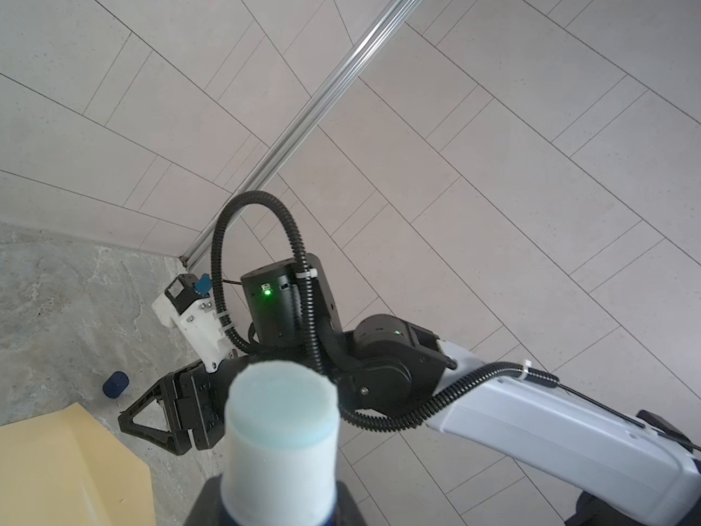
What's the camera depth reading for the envelope at pixel column 36, row 503?
a: 27 centimeters
b: 128 centimeters
c: 59 centimeters
a
From where this photo was taken, how far away is the surface at column 156, row 183?
a: 65 centimeters
b: 119 centimeters
a
Check if the surface at column 418, row 37 is closer to camera than the surface at column 682, row 349.
a: No
b: Yes
a
The surface at column 415, row 442 — depth?
a: 71 centimeters
b: 103 centimeters
a
If you stretched a string from the envelope at pixel column 36, row 503 straight to the surface at column 379, row 238, how long would it be?
a: 66 centimeters
b: 110 centimeters
a
